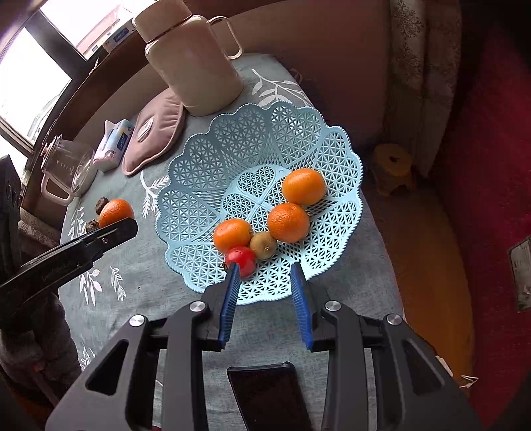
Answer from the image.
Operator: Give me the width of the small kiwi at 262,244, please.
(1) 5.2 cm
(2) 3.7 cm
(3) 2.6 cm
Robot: 3
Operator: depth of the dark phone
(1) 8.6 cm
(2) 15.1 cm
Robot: 2
